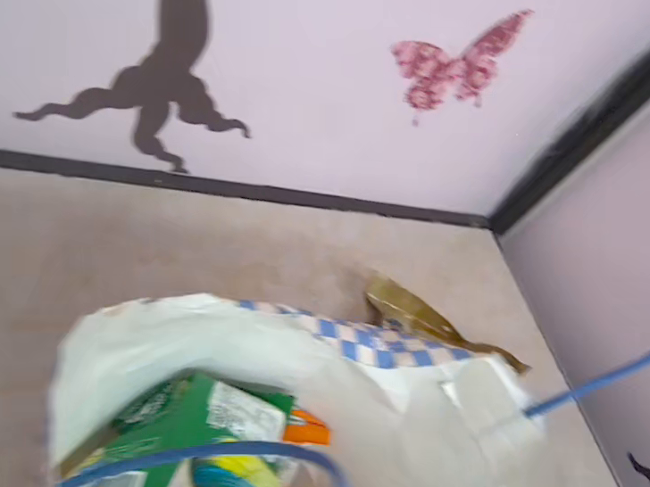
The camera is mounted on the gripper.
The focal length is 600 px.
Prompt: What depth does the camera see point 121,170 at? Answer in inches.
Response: Roughly 26.8 in.

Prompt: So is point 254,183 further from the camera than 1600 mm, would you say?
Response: No.

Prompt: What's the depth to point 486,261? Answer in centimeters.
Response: Roughly 91.2 cm.

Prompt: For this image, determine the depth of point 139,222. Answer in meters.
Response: Roughly 0.621 m.

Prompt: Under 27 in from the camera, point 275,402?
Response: Yes.

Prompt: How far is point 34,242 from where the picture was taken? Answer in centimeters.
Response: Roughly 54.7 cm.

